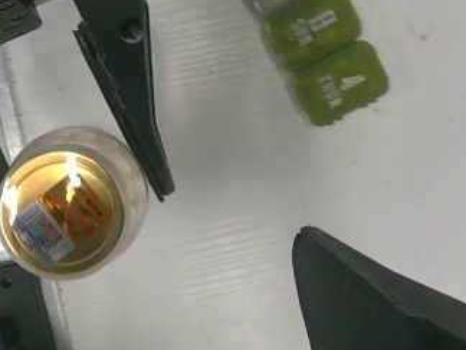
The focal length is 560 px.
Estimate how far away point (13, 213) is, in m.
0.164
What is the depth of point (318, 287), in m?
0.129
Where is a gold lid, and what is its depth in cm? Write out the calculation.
Position in the image: (61, 203)
Endpoints: (41, 154), (81, 273)
Size in pixels = sqrt((81 - 41)**2 + (273 - 154)**2) = 126 px
Physical size ~ 3.7 cm
Distance = focal length * physical size / size in pixels = 560 * 3.7 / 126 = 16.4 cm
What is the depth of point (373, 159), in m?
0.290
